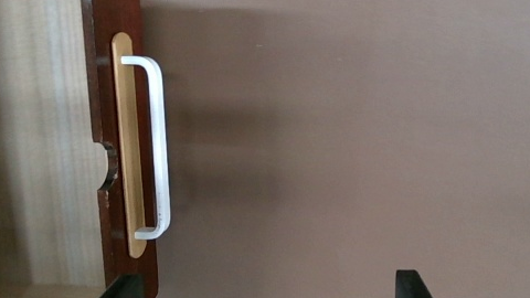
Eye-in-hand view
Query: Please report the distance between the lens and the white handle seen at <146, 233>.
Result: 401 millimeters
Query: I need to line up with the white handle seen at <146, 233>. How far sideways?
Result: 129 millimeters to the left
